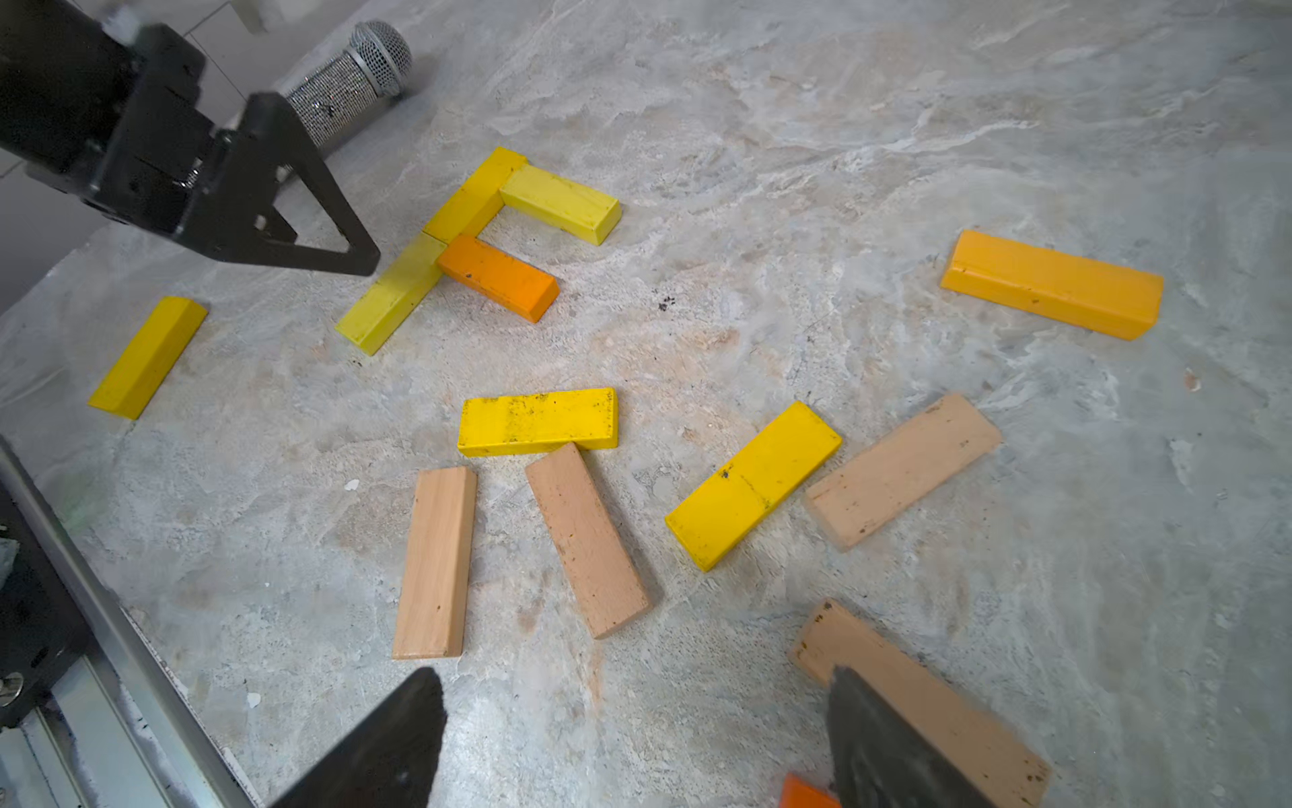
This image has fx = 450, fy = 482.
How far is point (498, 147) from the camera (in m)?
0.39
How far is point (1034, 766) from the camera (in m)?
0.16
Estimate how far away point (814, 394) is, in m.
0.25
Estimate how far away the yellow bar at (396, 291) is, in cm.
30.2
